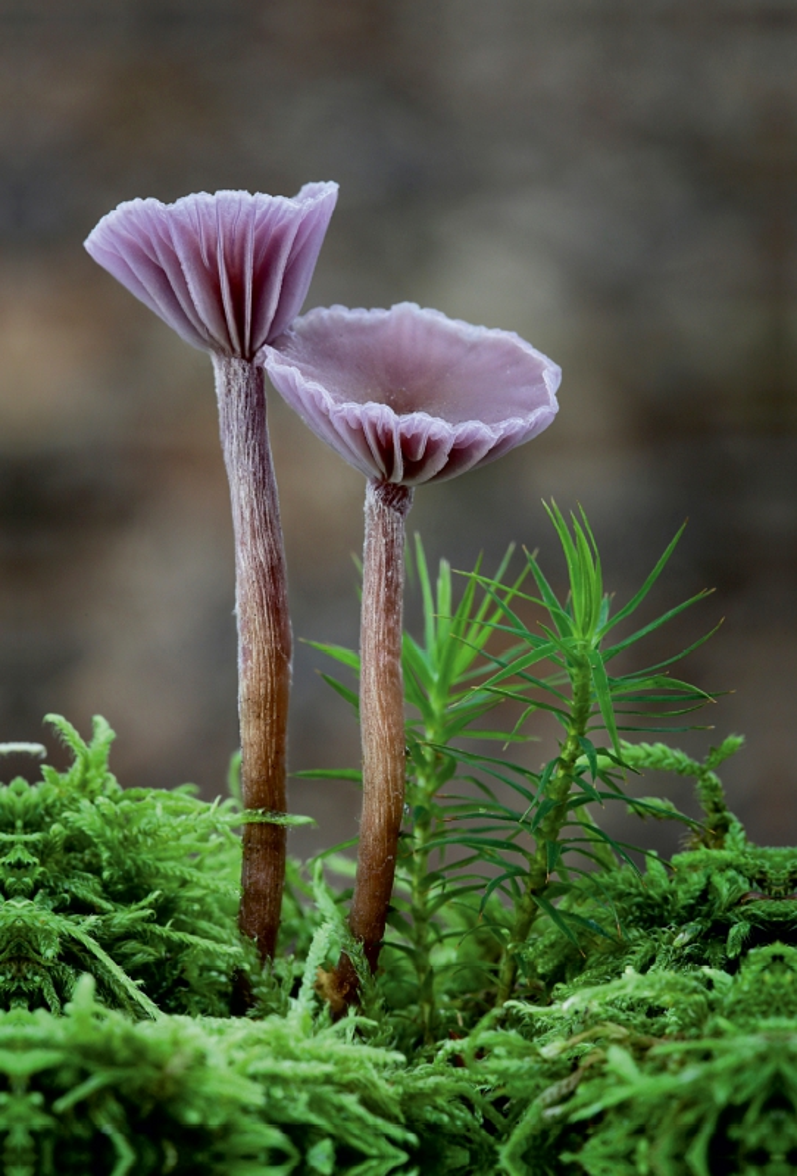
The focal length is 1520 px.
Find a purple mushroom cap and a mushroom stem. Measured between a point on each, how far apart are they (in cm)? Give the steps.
Purple mushroom cap: pixel (413, 388), depth ≈ 14.8 cm
Mushroom stem: pixel (258, 641), depth ≈ 14.4 cm
Difference across the image ≈ 2.9 cm
Depth difference = 14.8 - 14.4 = 0.4 cm
Straight-line distance = √(difference across the image² + depth difference²) = √(2.9² + 0.4²) = 2.9 cm
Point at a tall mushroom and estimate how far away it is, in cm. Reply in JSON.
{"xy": [233, 319], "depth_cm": 14.1}
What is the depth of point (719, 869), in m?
0.14
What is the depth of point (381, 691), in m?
0.14
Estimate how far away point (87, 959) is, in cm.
13.1
